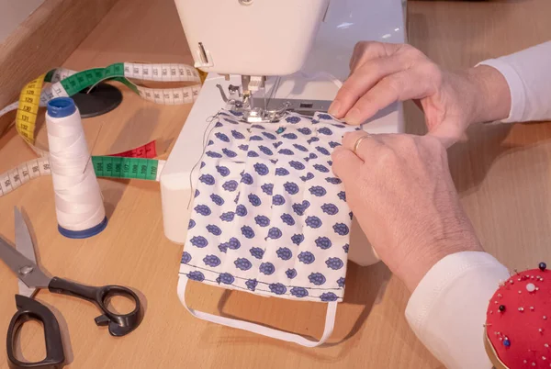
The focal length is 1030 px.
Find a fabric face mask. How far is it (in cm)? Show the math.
Location: (270, 216)
Endpoints: (268, 335), (272, 124)
Size in pixels = √((272 − 268)² + (335 − 124)²) = 211 px
Actual size ≈ 18.6 cm
Depth = focal length × actual size ÷ size in pixels = 1030 × 18.6 ÷ 211 = 90.8 cm
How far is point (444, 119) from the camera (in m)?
1.005
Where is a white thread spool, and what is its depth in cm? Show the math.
Location: (72, 173)
Endpoints: (59, 97), (84, 237)
Size in pixels = √((84 − 59)² + (237 − 97)²) = 142 px
Actual size ≈ 13.5 cm
Depth = focal length × actual size ÷ size in pixels = 1030 × 13.5 ÷ 142 = 97.9 cm
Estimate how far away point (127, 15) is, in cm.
136.6
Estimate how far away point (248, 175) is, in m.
0.915
